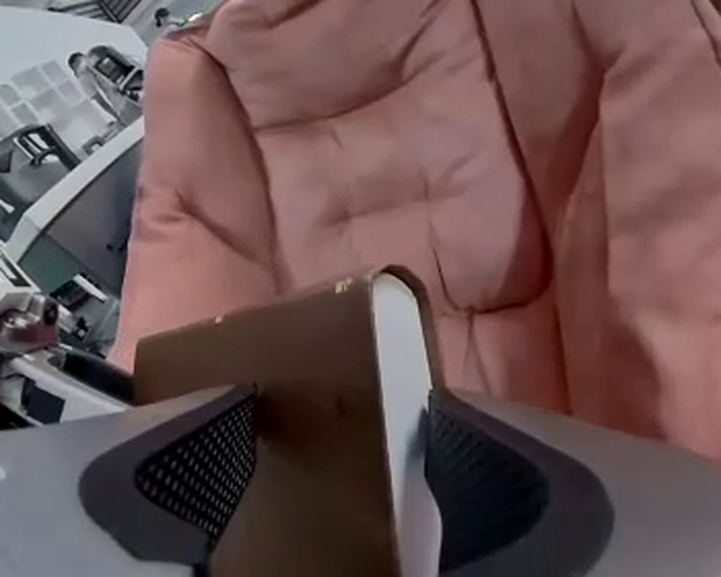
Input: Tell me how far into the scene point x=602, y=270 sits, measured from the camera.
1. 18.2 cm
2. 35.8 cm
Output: 1
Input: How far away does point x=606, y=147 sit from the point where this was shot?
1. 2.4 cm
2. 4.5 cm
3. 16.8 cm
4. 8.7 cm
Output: 3
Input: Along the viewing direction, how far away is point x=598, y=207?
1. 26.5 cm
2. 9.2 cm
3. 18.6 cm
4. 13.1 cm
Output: 3
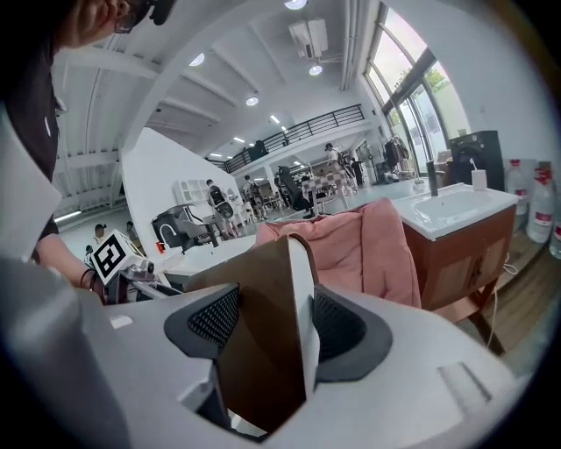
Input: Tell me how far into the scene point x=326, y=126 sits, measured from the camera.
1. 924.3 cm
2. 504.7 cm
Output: 2
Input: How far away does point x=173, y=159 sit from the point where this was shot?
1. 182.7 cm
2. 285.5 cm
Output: 2
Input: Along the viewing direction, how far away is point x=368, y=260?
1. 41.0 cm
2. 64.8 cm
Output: 1
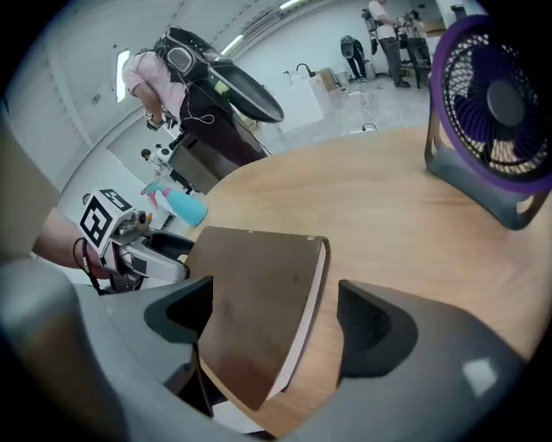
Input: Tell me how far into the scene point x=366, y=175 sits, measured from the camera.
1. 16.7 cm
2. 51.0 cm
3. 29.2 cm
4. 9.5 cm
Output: 1
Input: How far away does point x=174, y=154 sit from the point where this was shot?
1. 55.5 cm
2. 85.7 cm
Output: 2
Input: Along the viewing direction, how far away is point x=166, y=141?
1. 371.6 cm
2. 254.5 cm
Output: 2
